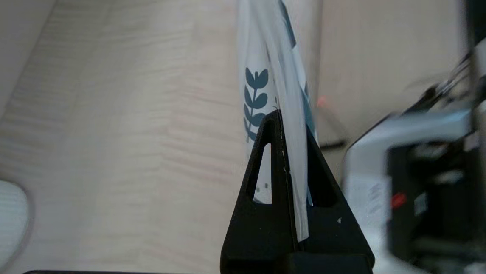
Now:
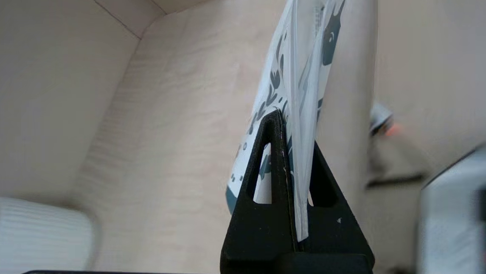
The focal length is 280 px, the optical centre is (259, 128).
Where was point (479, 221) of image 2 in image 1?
[387, 175]
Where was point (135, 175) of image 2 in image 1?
[75, 138]
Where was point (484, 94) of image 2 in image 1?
[392, 72]
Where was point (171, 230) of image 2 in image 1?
[128, 190]
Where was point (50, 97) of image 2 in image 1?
out of view
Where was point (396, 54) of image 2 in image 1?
[324, 31]
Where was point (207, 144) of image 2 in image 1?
[163, 102]
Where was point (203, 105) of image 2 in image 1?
[154, 62]
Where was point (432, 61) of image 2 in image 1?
[353, 40]
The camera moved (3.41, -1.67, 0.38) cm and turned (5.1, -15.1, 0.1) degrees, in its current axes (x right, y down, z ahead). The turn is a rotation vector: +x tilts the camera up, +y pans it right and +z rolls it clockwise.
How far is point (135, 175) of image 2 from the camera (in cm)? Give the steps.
Same point in image 1: (75, 138)
Lens distortion: small
Without the rotation = (75, 138) rotated by (-5.1, 15.1, -0.1) degrees = (166, 161)
Parallax in x = 166 - 135 = 31 px
Pixels from centre = 166 - 259 = -93 px
Depth = (focal length * move right - pixels from centre * move ahead) / parallax = (280 * 3.41 - (-93) * 0.38) / 31 = (954.8 - (-35.34)) / 31 = 990.14 / 31 = 31.9 cm
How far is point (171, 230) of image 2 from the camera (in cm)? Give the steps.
Same point in image 1: (128, 190)
Lens distortion: small
Without the rotation = (128, 190) rotated by (-5.1, 15.1, -0.1) degrees = (208, 211)
Parallax in x = 208 - 171 = 37 px
Pixels from centre = 208 - 259 = -51 px
Depth = (focal length * move right - pixels from centre * move ahead) / parallax = (280 * 3.41 - (-51) * 0.38) / 37 = (954.8 - (-19.38)) / 37 = 974.18 / 37 = 26.3 cm
